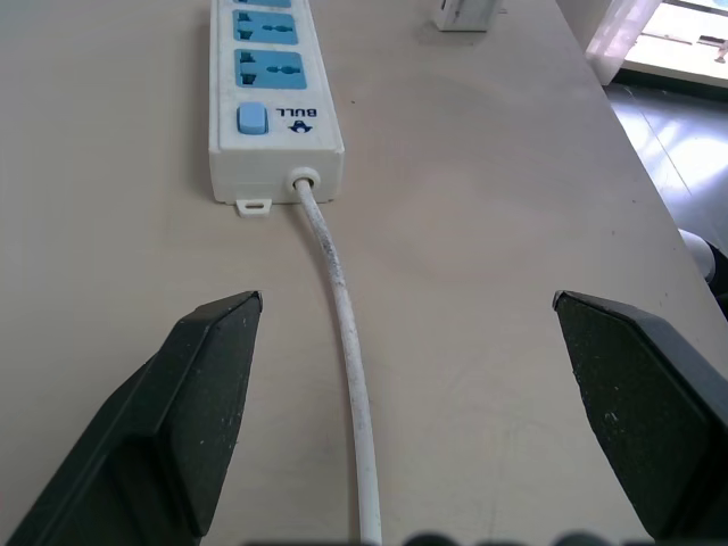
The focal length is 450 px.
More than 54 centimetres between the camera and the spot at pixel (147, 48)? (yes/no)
no
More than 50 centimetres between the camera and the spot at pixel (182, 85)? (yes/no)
no
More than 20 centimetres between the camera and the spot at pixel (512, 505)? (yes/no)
no
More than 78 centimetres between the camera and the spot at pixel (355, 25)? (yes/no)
no
